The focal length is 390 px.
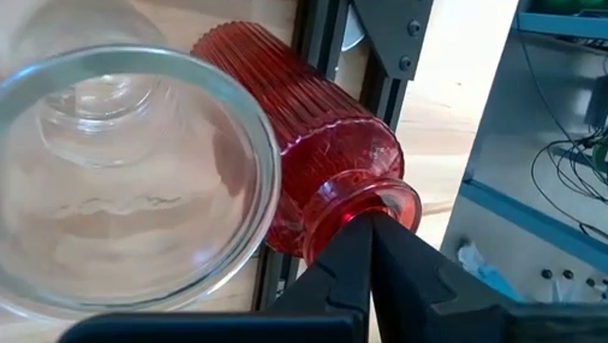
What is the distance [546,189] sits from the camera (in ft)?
6.006

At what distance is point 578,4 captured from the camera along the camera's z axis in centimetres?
135.1

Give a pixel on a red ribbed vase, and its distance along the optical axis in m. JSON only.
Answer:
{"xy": [325, 173], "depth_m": 0.116}

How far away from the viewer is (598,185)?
198.1cm

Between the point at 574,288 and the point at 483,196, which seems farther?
the point at 574,288

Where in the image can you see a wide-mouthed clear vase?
(108,179)

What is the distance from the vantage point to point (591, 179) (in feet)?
6.498

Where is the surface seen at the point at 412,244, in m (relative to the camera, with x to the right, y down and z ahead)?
(0.023, 0.015, 0.081)

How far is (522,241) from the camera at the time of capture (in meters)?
2.142

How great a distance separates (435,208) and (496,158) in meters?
1.367

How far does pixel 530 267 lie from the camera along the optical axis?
2332 mm

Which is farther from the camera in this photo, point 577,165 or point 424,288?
point 577,165

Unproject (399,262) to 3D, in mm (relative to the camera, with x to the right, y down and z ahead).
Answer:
(18, 17, 73)

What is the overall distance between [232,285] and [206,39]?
0.156 meters

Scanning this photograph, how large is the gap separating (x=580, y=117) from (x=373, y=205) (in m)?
2.053

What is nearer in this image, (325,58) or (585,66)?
(325,58)

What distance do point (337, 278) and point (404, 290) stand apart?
12mm

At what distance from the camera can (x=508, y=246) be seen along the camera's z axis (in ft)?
6.836

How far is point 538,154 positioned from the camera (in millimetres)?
1675
